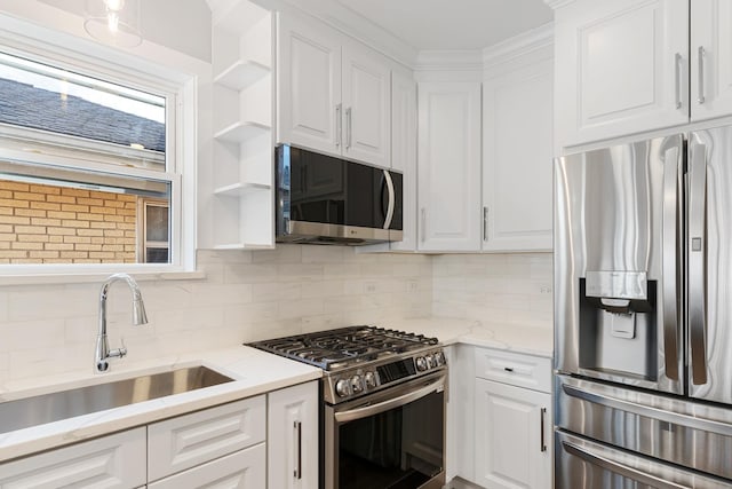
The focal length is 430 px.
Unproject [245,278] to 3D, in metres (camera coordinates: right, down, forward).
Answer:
(-0.60, 0.17, 2.13)

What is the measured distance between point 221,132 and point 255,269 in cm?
68

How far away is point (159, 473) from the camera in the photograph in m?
1.26

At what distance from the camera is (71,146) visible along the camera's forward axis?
1.74m

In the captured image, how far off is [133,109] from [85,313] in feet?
3.01

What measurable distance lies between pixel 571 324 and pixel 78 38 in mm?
2293

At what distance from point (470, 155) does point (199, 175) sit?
5.15 ft

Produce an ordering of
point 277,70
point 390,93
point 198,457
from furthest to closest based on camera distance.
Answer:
point 390,93
point 277,70
point 198,457

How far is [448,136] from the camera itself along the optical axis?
2.64 m

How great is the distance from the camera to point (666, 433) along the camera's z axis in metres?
1.57

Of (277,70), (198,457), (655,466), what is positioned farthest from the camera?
(277,70)

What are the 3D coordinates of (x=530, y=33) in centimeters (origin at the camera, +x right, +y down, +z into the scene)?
(92, -118, 240)

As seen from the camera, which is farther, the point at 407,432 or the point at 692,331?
the point at 407,432

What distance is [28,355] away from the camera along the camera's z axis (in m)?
1.54

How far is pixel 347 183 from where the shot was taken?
2127 mm

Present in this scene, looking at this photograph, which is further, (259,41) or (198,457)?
(259,41)

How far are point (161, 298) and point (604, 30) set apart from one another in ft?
7.25

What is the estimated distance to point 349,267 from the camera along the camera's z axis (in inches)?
104

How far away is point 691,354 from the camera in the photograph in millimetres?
1519

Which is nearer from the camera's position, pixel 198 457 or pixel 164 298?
pixel 198 457

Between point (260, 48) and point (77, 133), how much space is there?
863 millimetres

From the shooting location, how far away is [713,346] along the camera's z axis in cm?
148

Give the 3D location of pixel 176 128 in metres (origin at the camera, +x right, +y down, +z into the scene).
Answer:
(-0.90, -0.55, 2.03)
